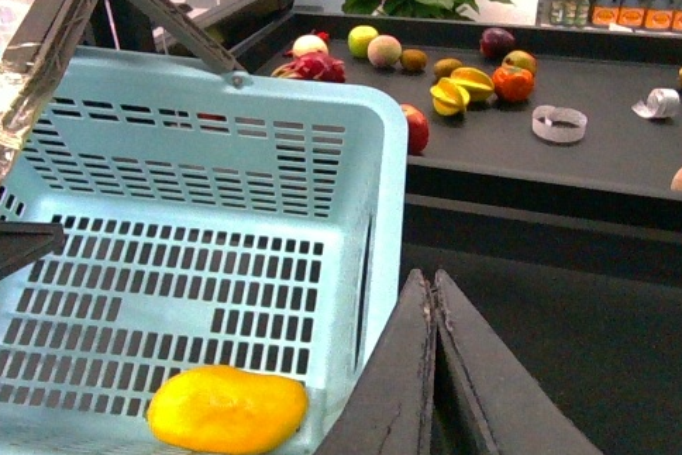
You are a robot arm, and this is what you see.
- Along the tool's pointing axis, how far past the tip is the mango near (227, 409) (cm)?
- 20.2 centimetres.
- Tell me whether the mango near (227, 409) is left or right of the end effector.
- Left.
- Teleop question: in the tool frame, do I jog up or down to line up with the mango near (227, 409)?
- Down.
